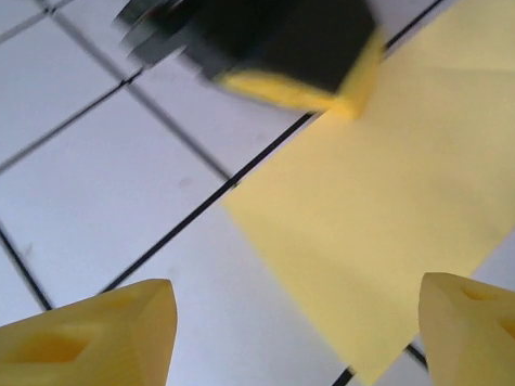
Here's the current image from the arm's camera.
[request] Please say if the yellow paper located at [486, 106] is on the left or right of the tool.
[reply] Right, judging by the image.
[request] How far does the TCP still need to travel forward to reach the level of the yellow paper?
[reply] 15.2cm more.
